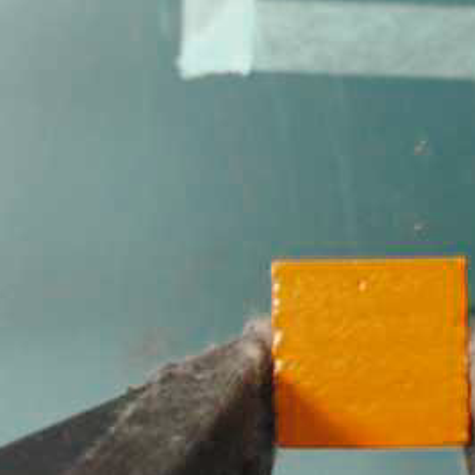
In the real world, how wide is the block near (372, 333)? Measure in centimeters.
2.5 centimeters
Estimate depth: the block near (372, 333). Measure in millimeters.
152 millimeters
